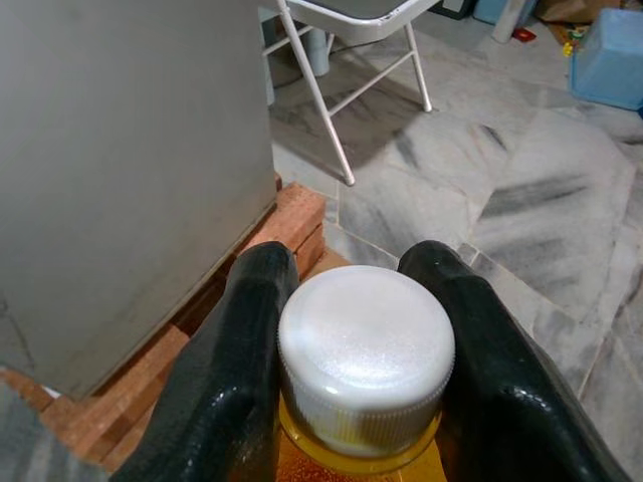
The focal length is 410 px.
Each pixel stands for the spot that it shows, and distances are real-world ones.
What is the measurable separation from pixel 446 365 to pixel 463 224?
1044 millimetres

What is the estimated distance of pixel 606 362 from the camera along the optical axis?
867 millimetres

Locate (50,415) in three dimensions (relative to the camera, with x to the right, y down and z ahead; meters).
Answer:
(-0.388, 0.256, 0.581)

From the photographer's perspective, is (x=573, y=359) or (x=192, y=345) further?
(x=573, y=359)

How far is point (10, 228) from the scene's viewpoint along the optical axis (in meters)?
0.348

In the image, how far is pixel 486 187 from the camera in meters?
1.123

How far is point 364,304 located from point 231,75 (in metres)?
0.489

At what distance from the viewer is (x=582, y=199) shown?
3.653 feet

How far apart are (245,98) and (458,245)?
0.674 meters

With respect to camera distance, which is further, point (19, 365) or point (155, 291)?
point (155, 291)

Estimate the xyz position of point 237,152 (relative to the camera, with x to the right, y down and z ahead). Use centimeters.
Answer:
(-12.1, -12.2, 58.5)

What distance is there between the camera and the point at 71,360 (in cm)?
50.0

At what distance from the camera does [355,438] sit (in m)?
0.062

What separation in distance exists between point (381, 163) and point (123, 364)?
0.830m

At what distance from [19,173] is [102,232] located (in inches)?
4.63

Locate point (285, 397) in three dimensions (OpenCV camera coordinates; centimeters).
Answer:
(-0.6, 2.6, 6.6)

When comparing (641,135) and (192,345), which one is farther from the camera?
(641,135)

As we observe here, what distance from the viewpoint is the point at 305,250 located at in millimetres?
862

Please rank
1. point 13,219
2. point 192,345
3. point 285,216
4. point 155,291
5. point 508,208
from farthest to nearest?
1. point 508,208
2. point 285,216
3. point 155,291
4. point 13,219
5. point 192,345

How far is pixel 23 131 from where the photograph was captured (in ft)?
1.041

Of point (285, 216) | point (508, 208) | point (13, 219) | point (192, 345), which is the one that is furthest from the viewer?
point (508, 208)

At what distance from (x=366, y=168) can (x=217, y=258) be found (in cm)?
59.7

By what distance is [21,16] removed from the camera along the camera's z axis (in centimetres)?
28.1
